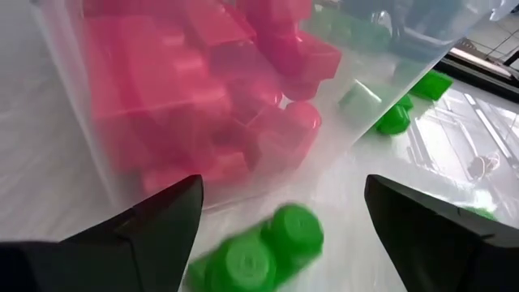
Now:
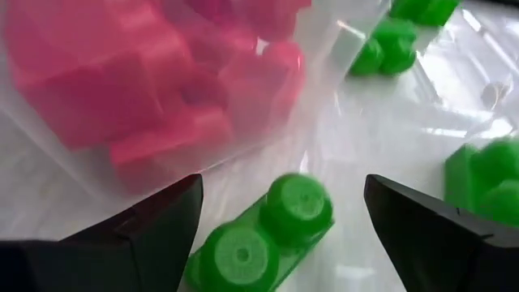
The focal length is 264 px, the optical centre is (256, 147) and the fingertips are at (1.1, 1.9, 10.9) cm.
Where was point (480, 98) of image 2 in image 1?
[468, 169]
